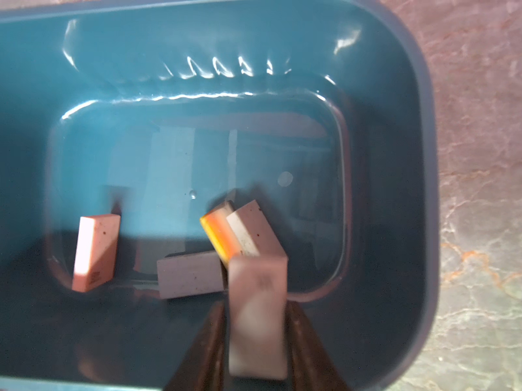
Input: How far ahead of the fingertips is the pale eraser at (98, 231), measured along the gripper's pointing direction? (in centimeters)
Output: approx. 5.3 centimeters
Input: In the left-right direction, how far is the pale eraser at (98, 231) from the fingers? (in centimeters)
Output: left 10.4 centimeters
